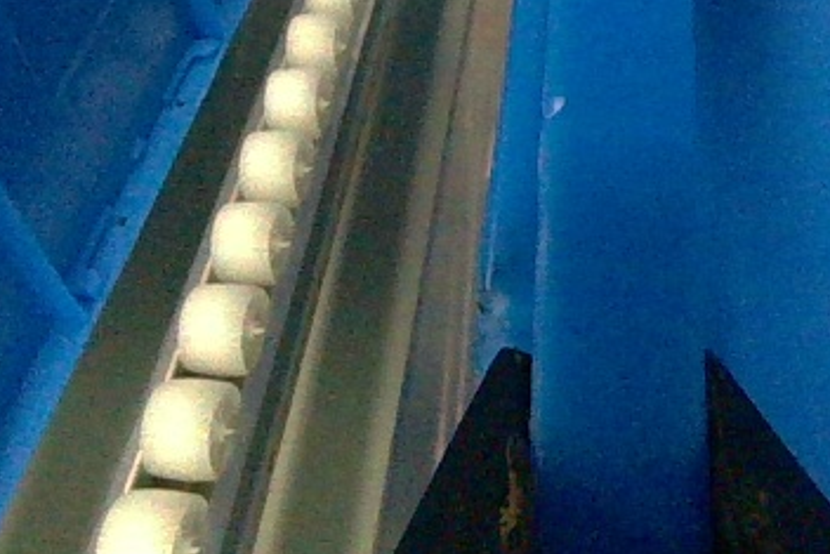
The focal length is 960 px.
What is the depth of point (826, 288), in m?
0.25
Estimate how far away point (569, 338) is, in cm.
8.1
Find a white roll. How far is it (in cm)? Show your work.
Position in the image: (192, 416)
Endpoints: (190, 380), (190, 482)
Apparent size = 482 - 380 = 102 px
Physical size ≈ 3.1 cm
Distance = focal length · physical size / apparent size = 960 · 3.1 / 102 = 29.2 cm
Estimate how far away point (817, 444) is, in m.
0.23
